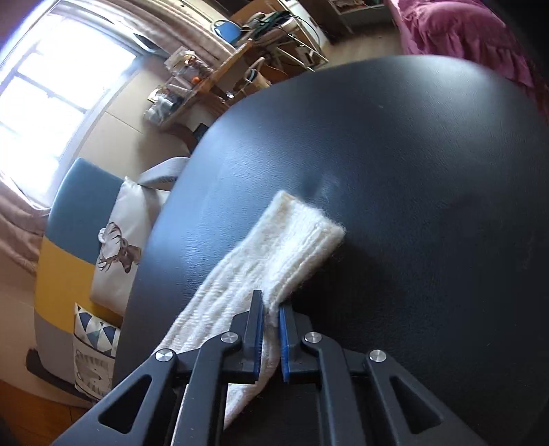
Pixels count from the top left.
(1) what's the real distance the point at (127, 212) to the point at (268, 157)
I need it in inches. Don't use digits.
Solution: twenty-seven inches
(2) How far does the point at (268, 157) lie from the point of view of this shot? I need it in inches. Don't use digits.
Solution: eight inches
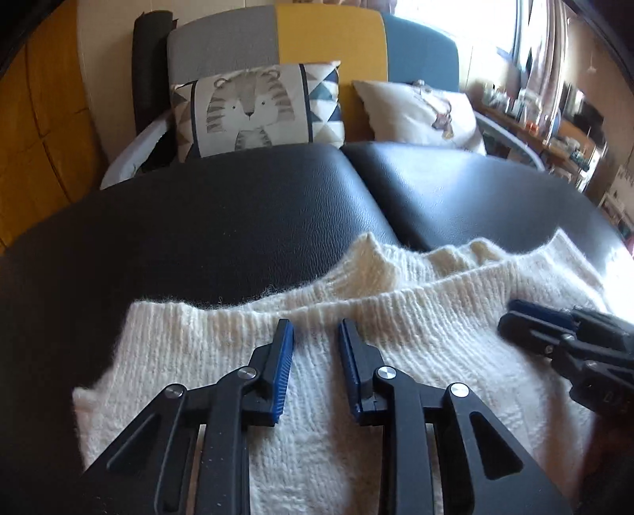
(3) what's the real distance the point at (335, 94) to the point at (176, 334)
I need it in inches. Don't use digits.
Solution: twenty-nine inches
(4) How far does the point at (217, 106) lie from the point of view of this shot? I need it in inches. Don't use digits.
Solution: twenty-one inches
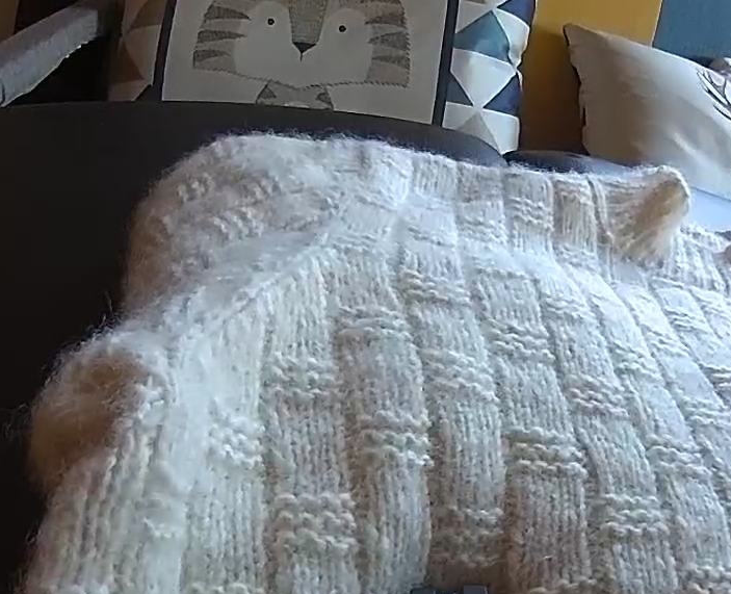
(5) what's the real distance the point at (306, 367) to the point at (371, 0)
I need it in inches. Don't use digits.
Solution: twenty-six inches
(6) How far does the point at (661, 182) lie from the point of view of this shot? I need it in inches. Don't use digits.
Solution: ten inches
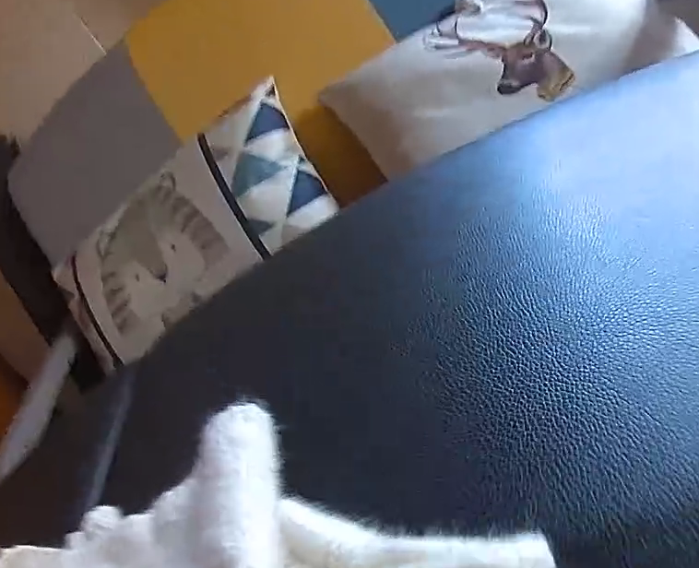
(7) what's the real distance the point at (696, 446) to the point at (360, 518)
I need it in inches. Don't use digits.
Solution: four inches
(8) How far does the point at (696, 446) lie from the point of view of this shot? I need it in inches. Don't use digits.
Solution: five inches
